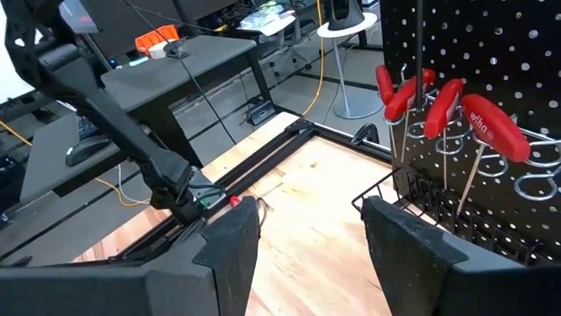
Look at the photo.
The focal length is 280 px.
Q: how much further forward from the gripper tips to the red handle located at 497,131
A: 105 millimeters
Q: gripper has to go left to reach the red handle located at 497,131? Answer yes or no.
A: no
